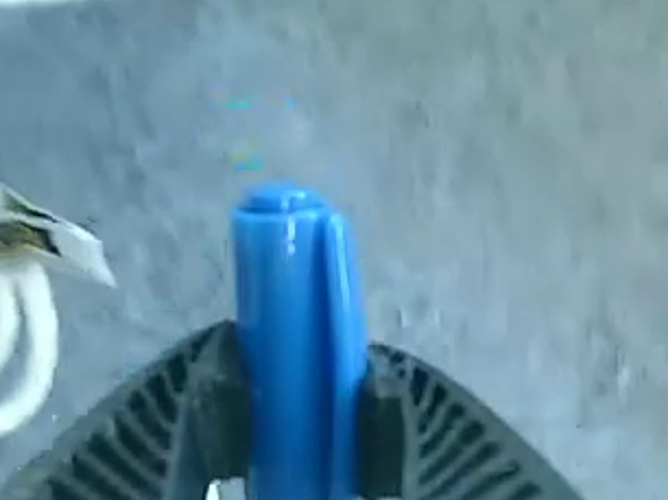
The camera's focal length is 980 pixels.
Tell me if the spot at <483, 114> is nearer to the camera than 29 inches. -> Yes
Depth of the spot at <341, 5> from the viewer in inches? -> About 12.1 inches
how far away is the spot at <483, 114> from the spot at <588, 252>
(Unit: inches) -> About 2.1 inches
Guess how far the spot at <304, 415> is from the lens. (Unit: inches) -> About 4.9 inches
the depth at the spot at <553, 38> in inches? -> About 12.4 inches
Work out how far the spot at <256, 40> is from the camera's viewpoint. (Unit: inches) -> About 11.8 inches
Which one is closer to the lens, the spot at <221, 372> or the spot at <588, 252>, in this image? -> The spot at <221, 372>
